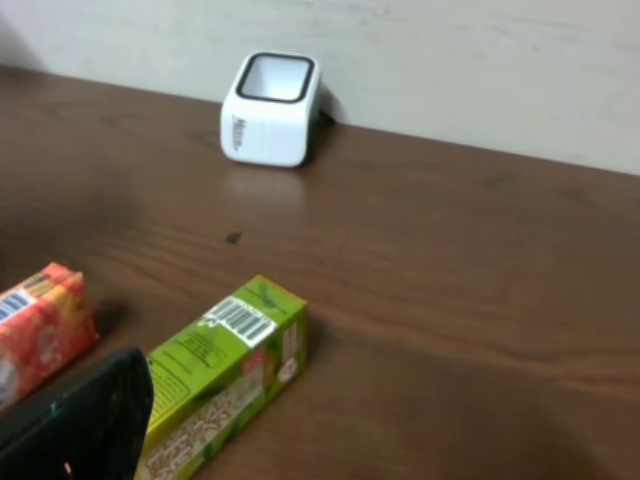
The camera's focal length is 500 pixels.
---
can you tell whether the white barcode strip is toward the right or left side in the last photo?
left
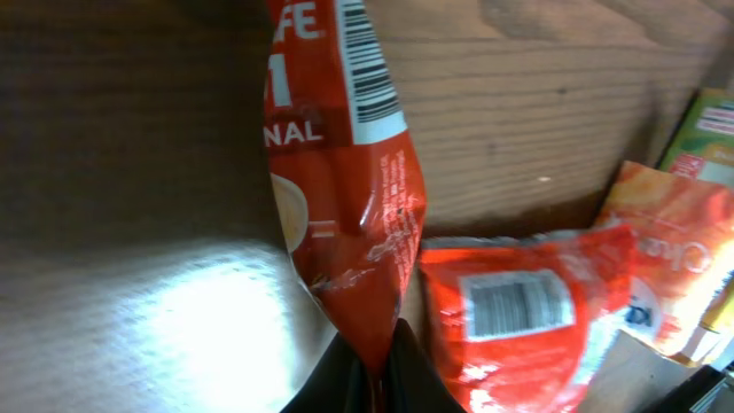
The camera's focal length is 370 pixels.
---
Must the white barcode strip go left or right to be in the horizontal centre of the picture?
left
